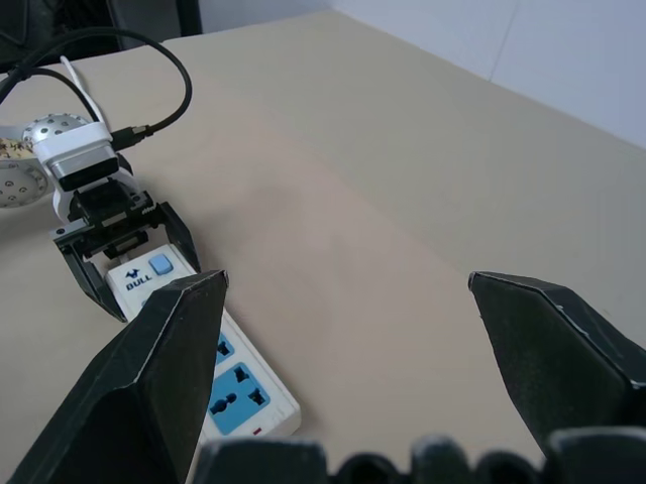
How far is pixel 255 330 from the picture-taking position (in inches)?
12.27

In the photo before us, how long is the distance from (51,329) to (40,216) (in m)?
0.134

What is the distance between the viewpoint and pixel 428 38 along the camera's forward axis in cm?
74.5

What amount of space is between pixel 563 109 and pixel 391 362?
21.38 inches

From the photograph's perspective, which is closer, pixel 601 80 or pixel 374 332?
pixel 374 332

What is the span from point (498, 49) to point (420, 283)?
0.509 m

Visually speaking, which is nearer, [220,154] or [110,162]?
[110,162]

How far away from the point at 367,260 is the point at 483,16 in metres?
0.529

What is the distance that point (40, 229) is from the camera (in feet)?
1.204

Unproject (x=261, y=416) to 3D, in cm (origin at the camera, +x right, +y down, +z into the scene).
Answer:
(-3.4, 10.5, 23.8)

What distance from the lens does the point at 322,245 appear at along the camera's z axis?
1.246ft

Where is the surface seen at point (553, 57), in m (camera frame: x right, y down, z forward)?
(0.355, -0.277, 0.597)

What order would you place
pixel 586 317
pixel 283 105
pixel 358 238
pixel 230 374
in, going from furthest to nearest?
pixel 283 105 → pixel 358 238 → pixel 230 374 → pixel 586 317

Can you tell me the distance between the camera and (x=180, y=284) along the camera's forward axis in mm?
85

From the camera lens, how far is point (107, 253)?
32.8cm

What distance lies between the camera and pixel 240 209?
15.96 inches

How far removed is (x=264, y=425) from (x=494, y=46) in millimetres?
685

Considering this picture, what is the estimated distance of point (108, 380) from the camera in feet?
0.191

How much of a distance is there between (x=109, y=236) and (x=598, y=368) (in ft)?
1.082

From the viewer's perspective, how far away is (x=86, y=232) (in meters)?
0.300

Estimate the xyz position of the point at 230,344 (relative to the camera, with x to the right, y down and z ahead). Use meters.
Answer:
(-0.059, 0.069, 0.267)

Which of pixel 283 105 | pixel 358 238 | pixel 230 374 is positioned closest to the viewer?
pixel 230 374

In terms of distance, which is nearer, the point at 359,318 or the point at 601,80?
the point at 359,318
